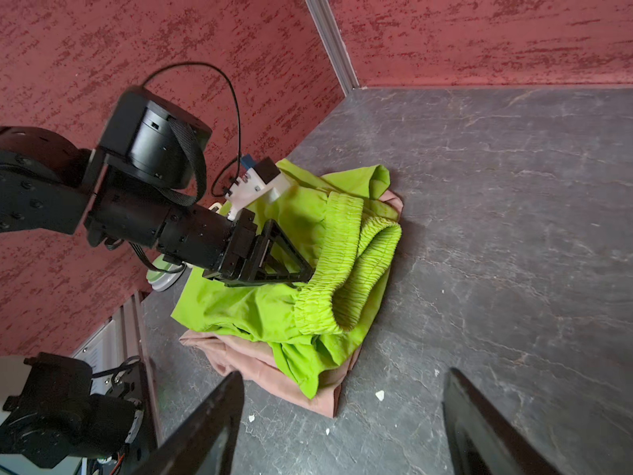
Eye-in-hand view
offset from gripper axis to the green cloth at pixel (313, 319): 0.024 m to the left and 0.107 m down
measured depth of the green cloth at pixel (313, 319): 0.272 m
